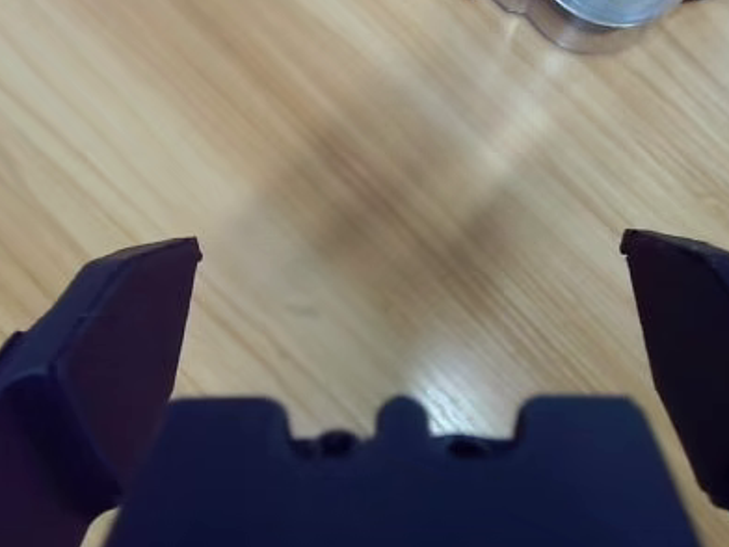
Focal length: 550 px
1. From the camera's point of view, which is nearer: the spot at pixel 661,352 or the spot at pixel 164,51?
It looks like the spot at pixel 661,352 is nearer.
2. Which one is less deep in the scene, the spot at pixel 39,514 or the spot at pixel 348,106?
I'd say the spot at pixel 39,514.
3. I'd like the distance from the camera to the spot at pixel 689,168. Report lengths in centimetres.
I'd estimate 23.6cm.
